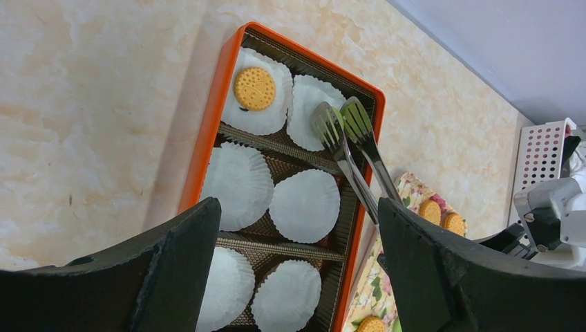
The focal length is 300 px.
Where in 3D space is the orange cookie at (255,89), relative to the camera? Use the camera axes x forward, y right, z down and give the answer in cm.
(33.3, -4.8, -8.5)
